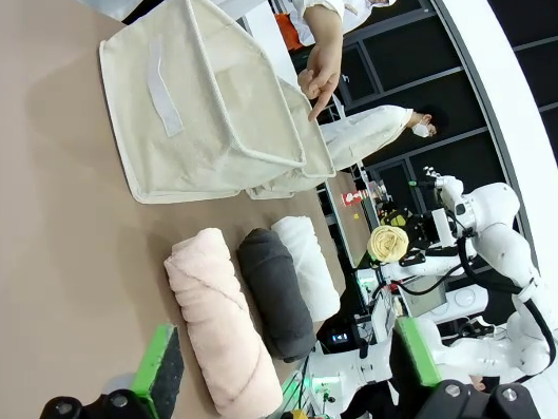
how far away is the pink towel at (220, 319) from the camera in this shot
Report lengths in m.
0.375 m
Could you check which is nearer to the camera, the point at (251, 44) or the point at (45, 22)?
the point at (45, 22)
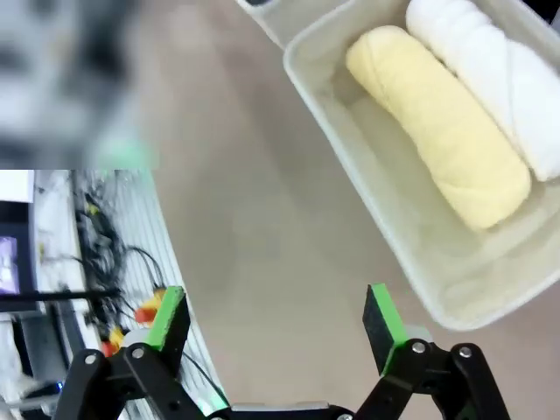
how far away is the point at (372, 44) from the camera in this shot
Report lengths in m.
0.257 m
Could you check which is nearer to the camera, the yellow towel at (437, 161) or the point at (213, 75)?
the yellow towel at (437, 161)
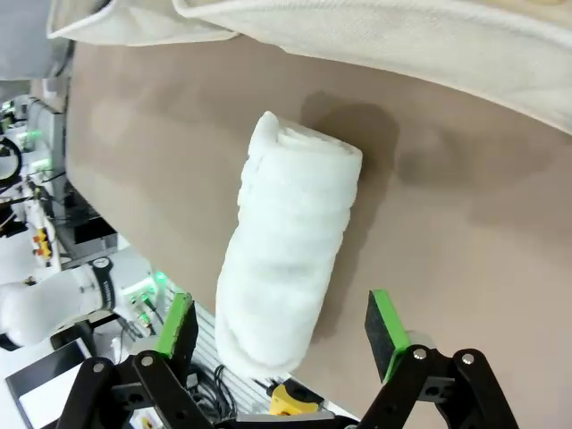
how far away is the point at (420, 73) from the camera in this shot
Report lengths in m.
0.187 m
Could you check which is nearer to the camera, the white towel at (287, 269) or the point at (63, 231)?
the white towel at (287, 269)
